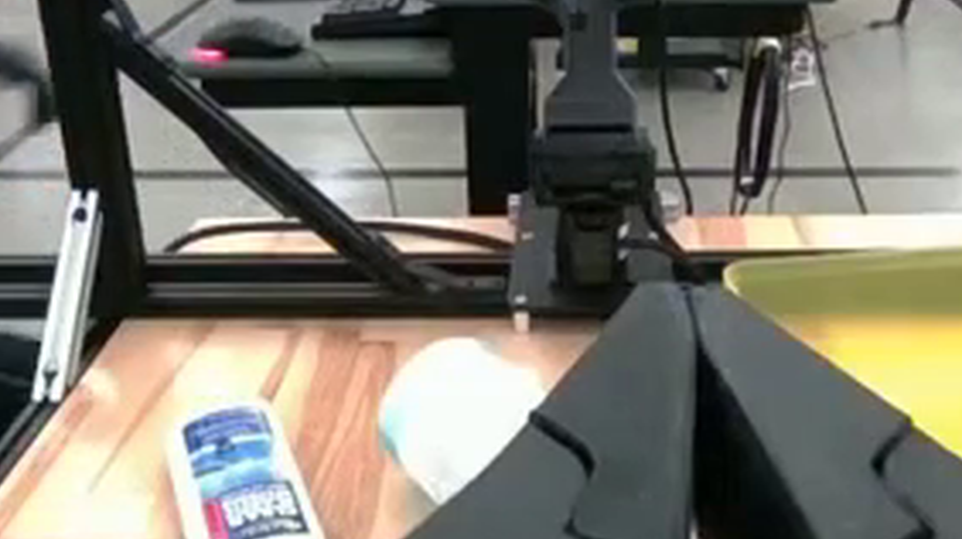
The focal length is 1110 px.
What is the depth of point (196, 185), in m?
3.02
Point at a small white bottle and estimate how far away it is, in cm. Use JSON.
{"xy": [247, 510], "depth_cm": 59.4}
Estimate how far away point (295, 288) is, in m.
0.87
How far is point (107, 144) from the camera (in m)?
0.80
